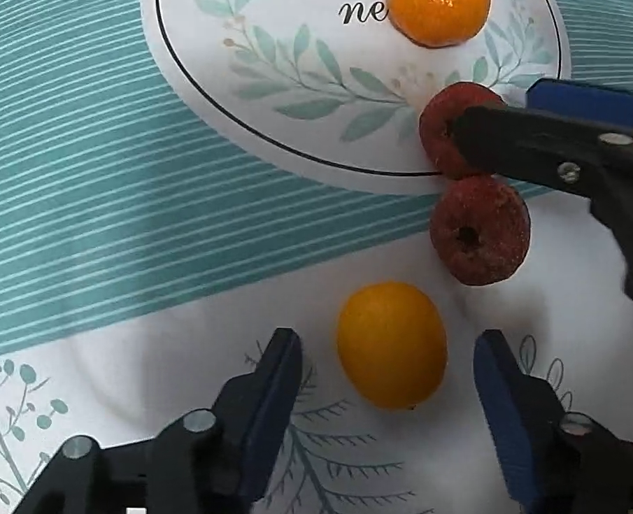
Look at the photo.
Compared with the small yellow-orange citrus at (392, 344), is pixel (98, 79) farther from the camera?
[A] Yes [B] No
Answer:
[A] Yes
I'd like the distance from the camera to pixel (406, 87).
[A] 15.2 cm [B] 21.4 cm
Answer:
[A] 15.2 cm
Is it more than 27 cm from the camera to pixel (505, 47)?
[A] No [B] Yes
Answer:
[A] No
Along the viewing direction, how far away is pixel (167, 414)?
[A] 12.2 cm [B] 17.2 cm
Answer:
[A] 12.2 cm
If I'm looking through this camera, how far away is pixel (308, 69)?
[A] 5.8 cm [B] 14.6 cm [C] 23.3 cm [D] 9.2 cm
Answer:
[B] 14.6 cm
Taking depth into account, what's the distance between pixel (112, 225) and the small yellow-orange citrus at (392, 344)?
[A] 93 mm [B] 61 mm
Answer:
[A] 93 mm
